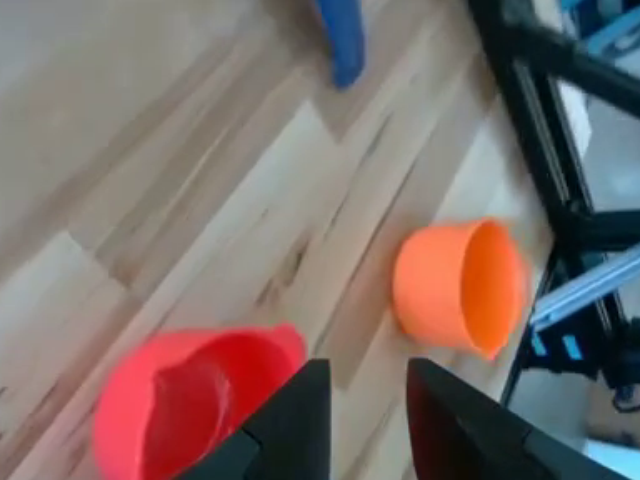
**To check whether a tray fits between them, you run a ruler from the orange cup near (442, 305) toward the red cup near (194, 380). Which way in the picture does it point, right or left?
a. right b. left**
b.

**Someone sees this photo reflected in a mirror. Which half, left or right, should they look at to find the orange cup near (442, 305)?
a. right b. left**
b.

**In pixel coordinates where y counts downward from the top row, which of the orange cup near (442, 305) or the red cup near (194, 380) has the smaller y value?
a. the orange cup b. the red cup**
a.

